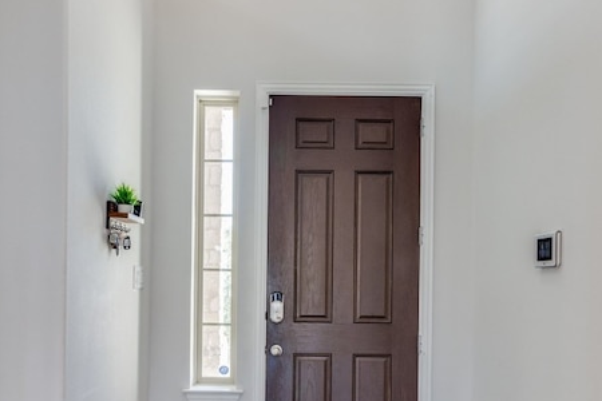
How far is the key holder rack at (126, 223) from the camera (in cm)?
265.3
